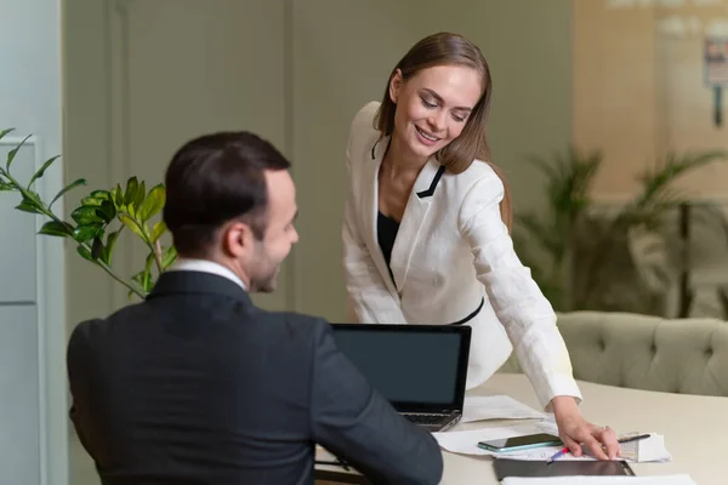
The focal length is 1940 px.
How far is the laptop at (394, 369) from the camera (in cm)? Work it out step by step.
Edge pixels: (332, 334), (470, 334)
Actual size parallel to the image plane: about 28.9 cm
Size in the image = 470 - 332 = 138 px
Depth = focal length * actual size / size in the image = 1940 * 28.9 / 138 = 406.3 cm
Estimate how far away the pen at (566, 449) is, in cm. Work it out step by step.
Edge pixels: (547, 460), (649, 434)
Actual size parallel to the image plane: about 19.3 cm
Size in the image = sqrt((649 - 547)^2 + (460 - 434)^2) = 105 px
Depth = focal length * actual size / size in the image = 1940 * 19.3 / 105 = 356.6 cm
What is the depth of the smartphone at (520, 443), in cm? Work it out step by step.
Edge pixels: (479, 447), (560, 438)
Actual size parallel to the image plane: about 15.3 cm
Size in the image = sqrt((560 - 479)^2 + (447 - 438)^2) = 81 px
Depth = focal length * actual size / size in the image = 1940 * 15.3 / 81 = 366.4 cm
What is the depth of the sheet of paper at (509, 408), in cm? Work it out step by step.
Edge pixels: (460, 420), (547, 416)
Actual size parallel to the image plane: about 18.8 cm
Size in the image = sqrt((547 - 460)^2 + (420 - 416)^2) = 87 px
Depth = focal length * actual size / size in the image = 1940 * 18.8 / 87 = 419.2 cm
